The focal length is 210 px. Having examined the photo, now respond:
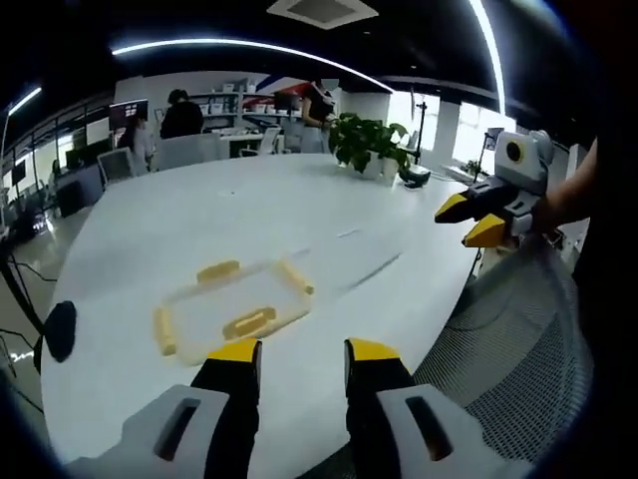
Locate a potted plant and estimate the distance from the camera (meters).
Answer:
(371, 145), 0.757 meters

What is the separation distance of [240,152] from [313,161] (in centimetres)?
236.5

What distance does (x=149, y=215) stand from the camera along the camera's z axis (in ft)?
1.407

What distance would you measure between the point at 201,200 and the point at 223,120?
5.314 metres

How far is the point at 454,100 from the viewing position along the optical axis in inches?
139.07

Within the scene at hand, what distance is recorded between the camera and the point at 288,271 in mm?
299

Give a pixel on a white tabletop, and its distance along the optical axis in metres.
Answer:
[249,220], 0.441 metres

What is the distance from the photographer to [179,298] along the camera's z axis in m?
0.234

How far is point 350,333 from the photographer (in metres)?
0.227

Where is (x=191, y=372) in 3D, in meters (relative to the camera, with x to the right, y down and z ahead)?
(-0.120, 0.131, 0.156)

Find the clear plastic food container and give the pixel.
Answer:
(231, 306)

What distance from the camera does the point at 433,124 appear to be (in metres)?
4.264

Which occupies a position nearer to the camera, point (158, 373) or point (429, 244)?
point (158, 373)

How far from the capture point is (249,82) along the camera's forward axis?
421.2 centimetres

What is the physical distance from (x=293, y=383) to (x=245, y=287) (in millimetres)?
146

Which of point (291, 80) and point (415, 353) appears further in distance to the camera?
point (291, 80)

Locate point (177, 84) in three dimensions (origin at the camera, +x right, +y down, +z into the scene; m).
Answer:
(-3.235, -3.785, 3.210)

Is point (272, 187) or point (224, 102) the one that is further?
point (224, 102)

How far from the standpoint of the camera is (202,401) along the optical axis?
4.9 cm

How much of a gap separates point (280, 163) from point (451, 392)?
1078 millimetres
